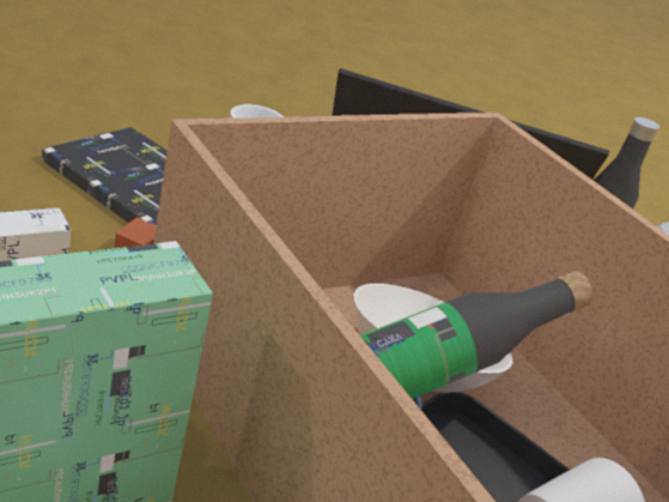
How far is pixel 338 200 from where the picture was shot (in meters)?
0.926

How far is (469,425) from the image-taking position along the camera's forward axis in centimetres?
85.0

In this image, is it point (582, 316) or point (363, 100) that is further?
point (363, 100)

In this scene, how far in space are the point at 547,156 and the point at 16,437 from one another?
61.5cm

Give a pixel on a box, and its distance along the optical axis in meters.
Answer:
[50,398], 0.538 meters

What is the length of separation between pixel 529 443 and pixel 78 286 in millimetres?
476

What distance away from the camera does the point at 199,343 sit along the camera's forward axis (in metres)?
0.581

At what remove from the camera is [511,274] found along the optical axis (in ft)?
3.220

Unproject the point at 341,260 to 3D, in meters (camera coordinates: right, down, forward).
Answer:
(0.008, 0.011, 0.984)

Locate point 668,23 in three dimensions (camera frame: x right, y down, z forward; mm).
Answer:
(1007, -686, 2638)

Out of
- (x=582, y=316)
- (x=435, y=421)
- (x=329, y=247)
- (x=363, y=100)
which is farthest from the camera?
(x=363, y=100)

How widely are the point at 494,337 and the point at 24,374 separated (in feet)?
1.113

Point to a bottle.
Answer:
(470, 332)

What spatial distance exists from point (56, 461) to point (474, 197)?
1.994 ft

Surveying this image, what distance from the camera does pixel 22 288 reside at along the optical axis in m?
0.517

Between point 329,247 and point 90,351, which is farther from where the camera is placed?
point 329,247

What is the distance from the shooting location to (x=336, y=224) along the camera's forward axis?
946 millimetres

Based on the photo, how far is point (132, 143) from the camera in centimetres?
115.4

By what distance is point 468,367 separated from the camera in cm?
65.0
